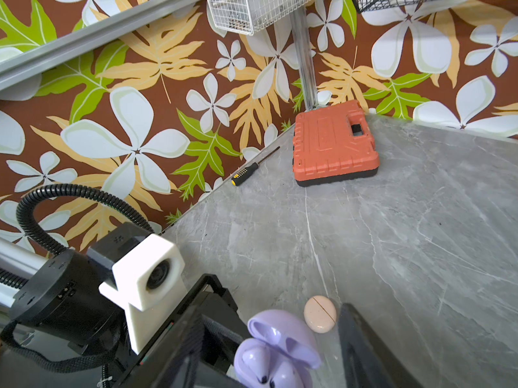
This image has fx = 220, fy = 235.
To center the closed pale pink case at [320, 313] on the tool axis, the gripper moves 0.082 metres right and 0.216 metres down.
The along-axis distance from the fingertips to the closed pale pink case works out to 0.161 metres.
